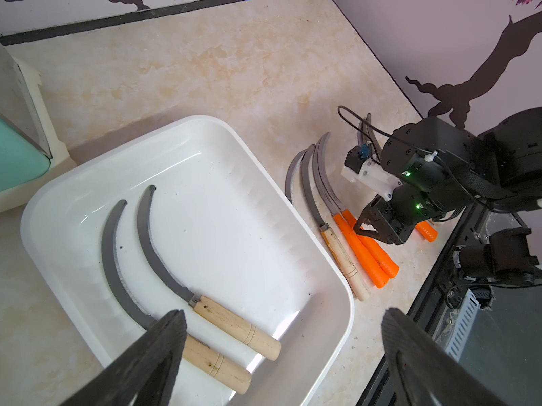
gripper tip distance to the white tray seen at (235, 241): 0.264 m
